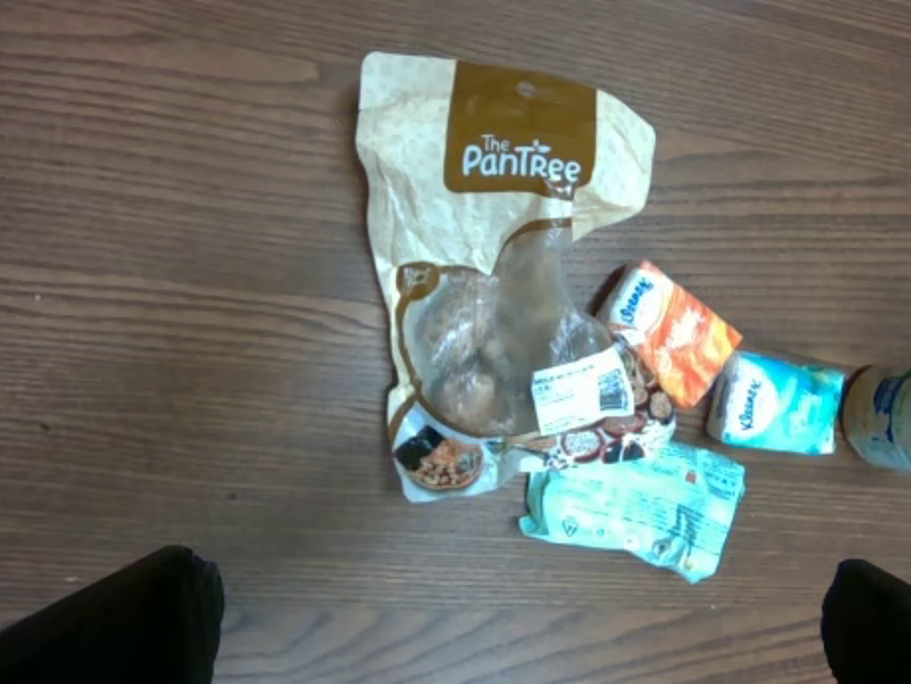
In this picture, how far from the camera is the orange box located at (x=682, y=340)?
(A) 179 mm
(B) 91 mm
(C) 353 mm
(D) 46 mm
(C)
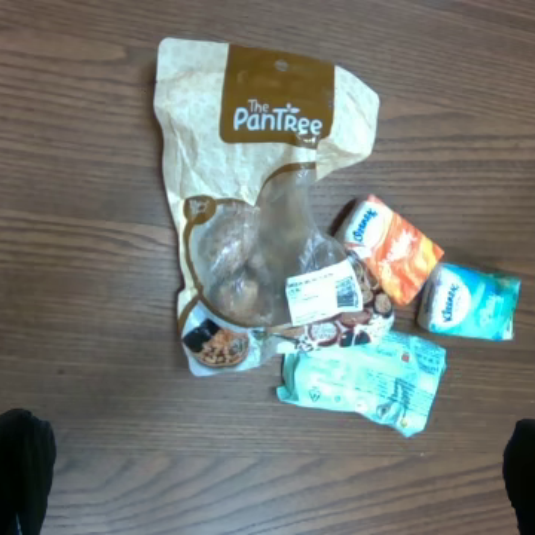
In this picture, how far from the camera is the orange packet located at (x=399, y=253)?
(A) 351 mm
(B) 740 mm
(A)
